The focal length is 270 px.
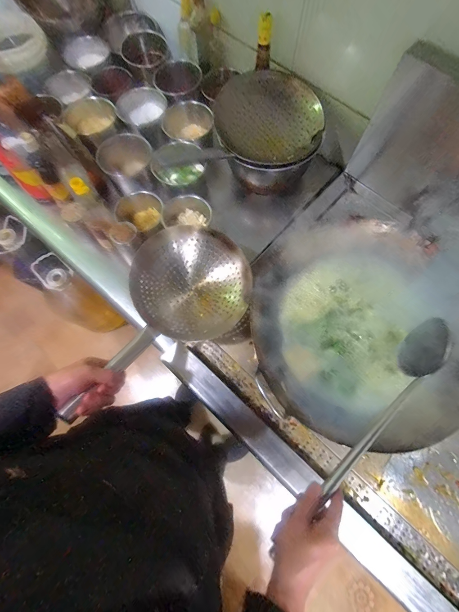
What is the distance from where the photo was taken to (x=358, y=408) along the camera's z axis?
545 millimetres

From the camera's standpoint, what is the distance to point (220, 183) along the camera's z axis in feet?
2.776

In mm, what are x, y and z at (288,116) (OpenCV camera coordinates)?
(163, -526, 763)

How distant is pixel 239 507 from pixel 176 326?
3.324 ft

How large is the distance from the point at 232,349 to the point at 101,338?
0.874m

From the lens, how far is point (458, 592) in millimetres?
562

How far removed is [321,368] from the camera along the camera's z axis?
583 millimetres

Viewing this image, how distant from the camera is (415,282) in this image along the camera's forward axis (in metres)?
0.586

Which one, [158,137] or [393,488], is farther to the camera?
[158,137]

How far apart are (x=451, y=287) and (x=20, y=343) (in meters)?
1.691

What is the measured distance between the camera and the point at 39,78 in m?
0.884

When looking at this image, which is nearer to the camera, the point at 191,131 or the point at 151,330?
the point at 151,330

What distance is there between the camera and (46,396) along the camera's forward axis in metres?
0.431

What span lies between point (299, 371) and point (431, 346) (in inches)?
9.45

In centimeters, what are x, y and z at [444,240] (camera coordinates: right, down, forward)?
(43.9, -13.5, 56.1)

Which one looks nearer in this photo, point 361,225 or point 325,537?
point 325,537

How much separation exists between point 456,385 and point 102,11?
1.521 m

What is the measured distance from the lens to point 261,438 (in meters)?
0.627

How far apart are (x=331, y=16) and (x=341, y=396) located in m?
0.881

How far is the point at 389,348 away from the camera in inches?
23.16

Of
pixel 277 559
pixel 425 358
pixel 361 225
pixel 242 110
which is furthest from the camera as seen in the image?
pixel 242 110

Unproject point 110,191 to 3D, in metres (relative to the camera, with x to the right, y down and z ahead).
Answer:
(-0.354, -0.341, 0.817)

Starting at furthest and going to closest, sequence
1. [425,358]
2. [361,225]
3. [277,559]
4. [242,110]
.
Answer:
[242,110], [361,225], [425,358], [277,559]
